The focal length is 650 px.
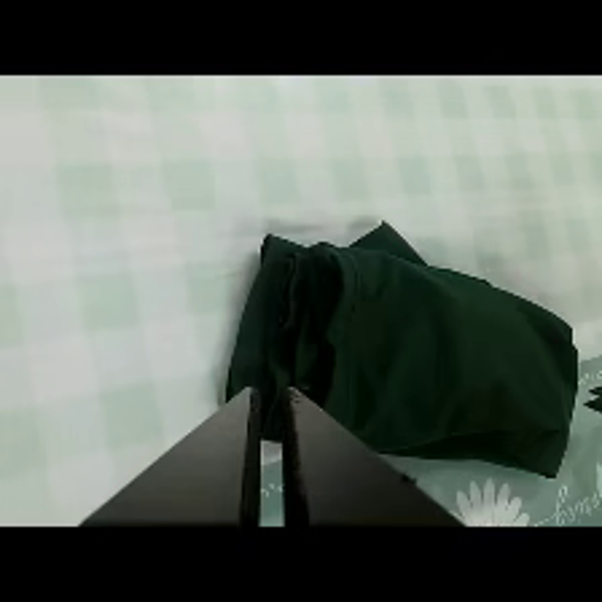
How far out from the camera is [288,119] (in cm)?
54.5

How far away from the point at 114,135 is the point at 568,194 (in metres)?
0.526

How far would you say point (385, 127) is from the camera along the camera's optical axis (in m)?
0.603

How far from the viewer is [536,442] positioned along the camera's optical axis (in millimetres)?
570

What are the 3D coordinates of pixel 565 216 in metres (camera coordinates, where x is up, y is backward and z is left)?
(0.107, -0.725, -0.321)

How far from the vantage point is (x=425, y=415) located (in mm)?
517

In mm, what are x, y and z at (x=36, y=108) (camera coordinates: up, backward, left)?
(137, -435, 164)

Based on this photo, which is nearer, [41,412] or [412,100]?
[41,412]

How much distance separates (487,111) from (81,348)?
0.500 m

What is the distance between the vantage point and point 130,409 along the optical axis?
430 mm

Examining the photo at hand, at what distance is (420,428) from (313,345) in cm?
11.3

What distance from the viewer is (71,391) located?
1.353 feet

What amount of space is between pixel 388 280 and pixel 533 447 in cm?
21.1

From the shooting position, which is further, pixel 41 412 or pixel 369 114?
pixel 369 114

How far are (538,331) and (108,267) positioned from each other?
1.260 ft

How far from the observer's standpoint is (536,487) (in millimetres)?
617

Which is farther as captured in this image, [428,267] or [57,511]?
[428,267]

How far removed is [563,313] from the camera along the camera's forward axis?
69.0cm

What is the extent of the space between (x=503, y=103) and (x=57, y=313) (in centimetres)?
53.4

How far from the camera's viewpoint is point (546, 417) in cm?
55.9

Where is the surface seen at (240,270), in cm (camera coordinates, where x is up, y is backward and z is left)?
(3.2, -49.4, 3.0)
